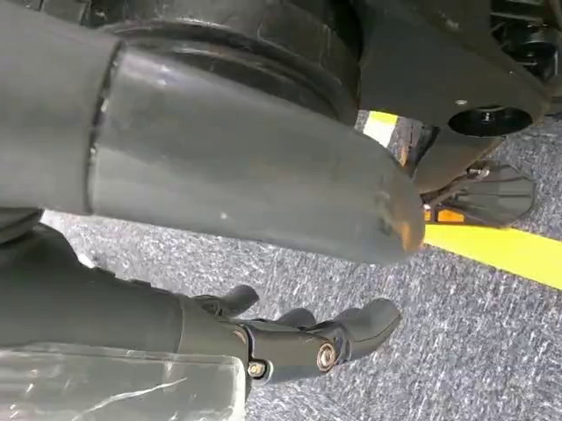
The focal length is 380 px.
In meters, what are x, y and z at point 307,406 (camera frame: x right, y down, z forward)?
(0.054, 0.393, 0.752)

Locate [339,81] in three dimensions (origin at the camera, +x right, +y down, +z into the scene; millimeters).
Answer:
(22, -49, 142)

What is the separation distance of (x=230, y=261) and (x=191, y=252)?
14.8cm

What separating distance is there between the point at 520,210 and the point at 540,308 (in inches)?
6.01

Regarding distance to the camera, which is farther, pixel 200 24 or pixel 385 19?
pixel 385 19

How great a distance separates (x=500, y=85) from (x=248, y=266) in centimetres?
78.0

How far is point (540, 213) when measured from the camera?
0.571 m

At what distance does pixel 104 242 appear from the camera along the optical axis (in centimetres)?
131.7

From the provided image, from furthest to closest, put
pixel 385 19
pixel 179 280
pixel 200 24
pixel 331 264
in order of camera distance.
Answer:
1. pixel 179 280
2. pixel 331 264
3. pixel 385 19
4. pixel 200 24

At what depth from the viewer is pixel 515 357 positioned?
55.7 cm

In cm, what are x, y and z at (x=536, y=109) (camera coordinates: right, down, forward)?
(15.6, -6.2, 22.3)

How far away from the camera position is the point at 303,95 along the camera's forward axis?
0.140 meters

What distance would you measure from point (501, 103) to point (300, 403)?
2.343ft

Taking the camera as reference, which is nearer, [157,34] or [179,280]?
[157,34]

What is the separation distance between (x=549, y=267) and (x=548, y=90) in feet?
1.468

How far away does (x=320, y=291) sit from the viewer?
79.4 cm

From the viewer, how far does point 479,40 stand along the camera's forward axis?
17.6 cm

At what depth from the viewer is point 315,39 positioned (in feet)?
0.437

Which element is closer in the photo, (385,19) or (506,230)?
(385,19)

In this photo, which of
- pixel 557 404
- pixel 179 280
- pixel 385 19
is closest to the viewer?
pixel 385 19

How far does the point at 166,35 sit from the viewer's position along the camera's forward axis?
12.6 centimetres

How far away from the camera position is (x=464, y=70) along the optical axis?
0.191 meters

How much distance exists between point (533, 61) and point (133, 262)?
119.0 centimetres
